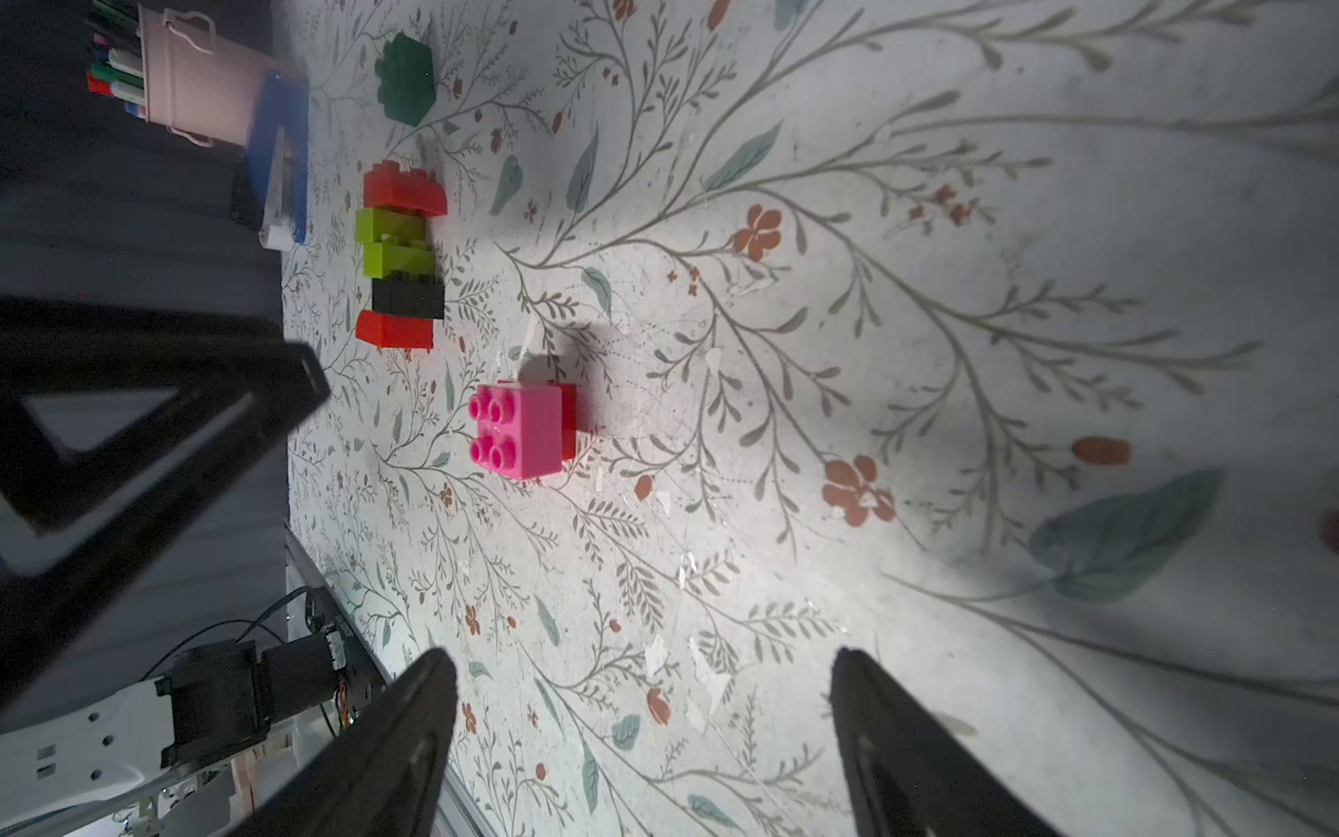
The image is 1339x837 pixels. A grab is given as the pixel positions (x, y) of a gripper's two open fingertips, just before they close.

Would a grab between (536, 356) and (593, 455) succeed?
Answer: Yes

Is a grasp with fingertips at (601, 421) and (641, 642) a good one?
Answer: No

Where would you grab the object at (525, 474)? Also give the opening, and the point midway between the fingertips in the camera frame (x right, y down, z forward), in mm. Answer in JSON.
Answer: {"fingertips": [[531, 505], [570, 320]], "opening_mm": 81, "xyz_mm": [-42, 3, 201]}

